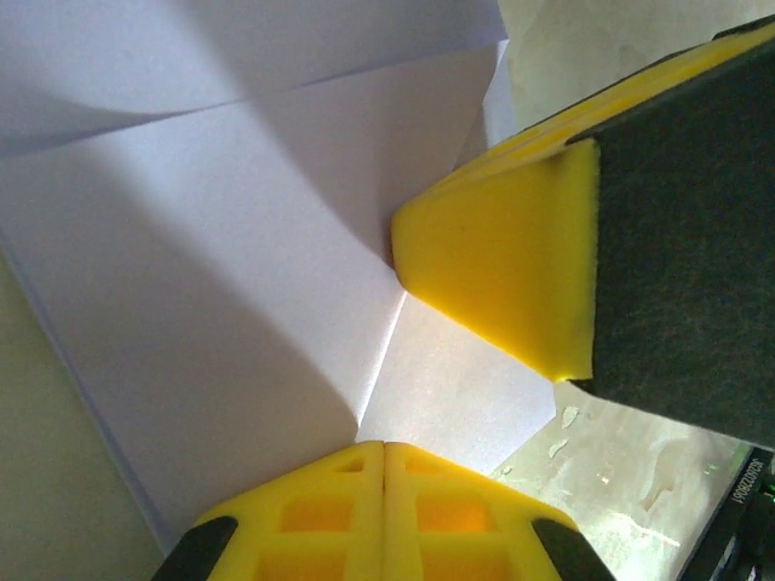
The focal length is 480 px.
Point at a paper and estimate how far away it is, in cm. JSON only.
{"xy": [200, 257], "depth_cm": 6.8}
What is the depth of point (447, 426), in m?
0.108
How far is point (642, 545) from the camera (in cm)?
19.8
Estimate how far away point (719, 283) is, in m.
0.057
